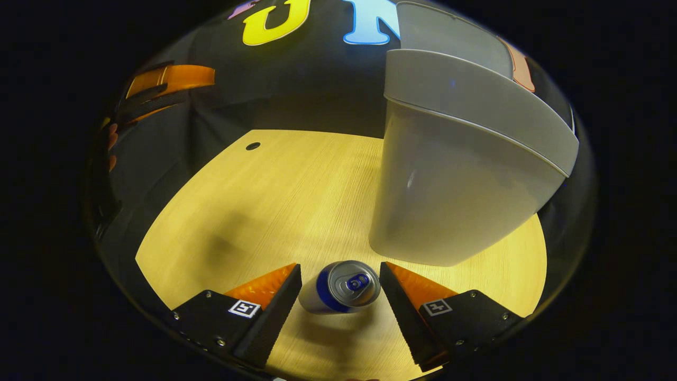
point (344, 81) depth value (metres) = 0.31
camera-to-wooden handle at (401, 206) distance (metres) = not in the image
true distance point (227, 121) to the table at (254, 211) (metres) = 0.51
far object point (283, 270) vs point (289, 224) = point (289, 224)
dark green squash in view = no
